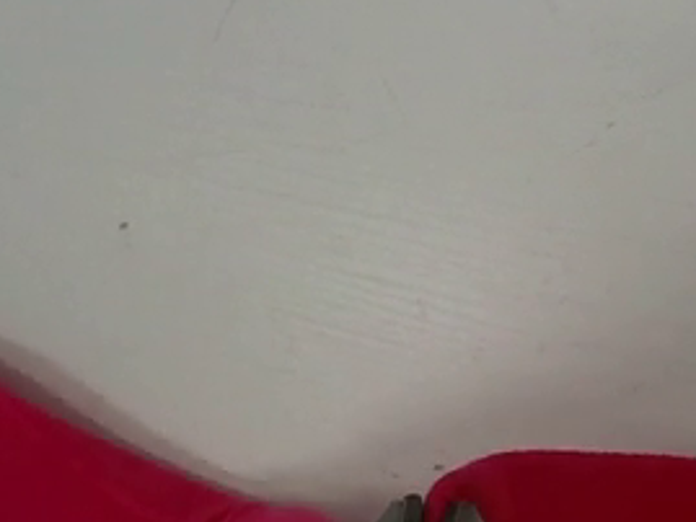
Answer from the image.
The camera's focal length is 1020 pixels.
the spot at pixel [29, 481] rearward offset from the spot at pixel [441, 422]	9.5 cm
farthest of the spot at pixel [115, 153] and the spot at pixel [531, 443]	the spot at pixel [115, 153]
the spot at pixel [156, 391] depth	35.4 cm
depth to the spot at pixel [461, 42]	30.0 cm
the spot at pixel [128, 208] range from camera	37.3 cm
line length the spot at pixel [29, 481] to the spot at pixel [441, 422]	17.5 cm
